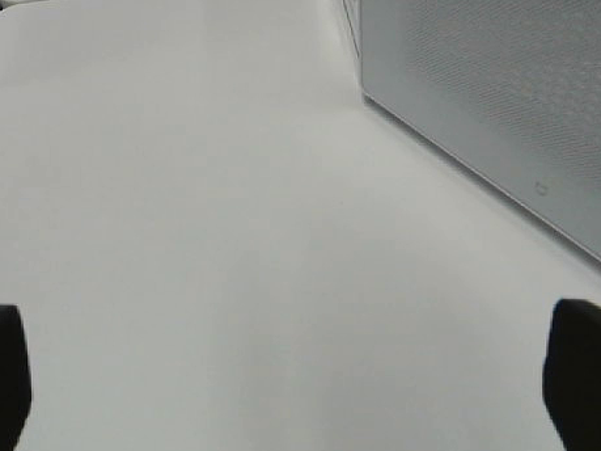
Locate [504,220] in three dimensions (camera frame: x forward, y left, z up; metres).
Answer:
(0.447, -0.140, 0.003)

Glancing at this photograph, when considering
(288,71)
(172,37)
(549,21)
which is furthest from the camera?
(172,37)

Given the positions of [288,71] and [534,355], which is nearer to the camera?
[534,355]

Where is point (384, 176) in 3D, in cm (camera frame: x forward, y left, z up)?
(48.2, -6.3, 3.7)

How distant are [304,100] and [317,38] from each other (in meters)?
0.087

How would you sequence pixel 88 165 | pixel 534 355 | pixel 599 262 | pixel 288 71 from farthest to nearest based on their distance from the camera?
pixel 288 71, pixel 88 165, pixel 599 262, pixel 534 355

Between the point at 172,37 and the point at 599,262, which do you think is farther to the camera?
the point at 172,37

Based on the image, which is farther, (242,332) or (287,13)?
(287,13)

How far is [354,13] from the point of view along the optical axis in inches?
20.66

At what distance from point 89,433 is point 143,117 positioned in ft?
0.888

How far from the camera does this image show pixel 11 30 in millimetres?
650

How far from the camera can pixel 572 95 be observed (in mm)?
351

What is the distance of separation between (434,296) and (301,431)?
11.8 centimetres

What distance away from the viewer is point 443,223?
45.0 cm

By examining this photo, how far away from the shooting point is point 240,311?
0.419 metres

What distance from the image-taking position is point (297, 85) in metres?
0.556

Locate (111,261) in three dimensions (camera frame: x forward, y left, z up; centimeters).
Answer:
(45.4, 13.2, -2.5)

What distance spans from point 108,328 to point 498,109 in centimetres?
28.4

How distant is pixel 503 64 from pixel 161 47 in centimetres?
34.8

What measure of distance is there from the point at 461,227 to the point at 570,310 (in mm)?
338

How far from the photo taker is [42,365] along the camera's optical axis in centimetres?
40.7

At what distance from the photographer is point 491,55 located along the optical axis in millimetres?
384

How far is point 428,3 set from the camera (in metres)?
0.404
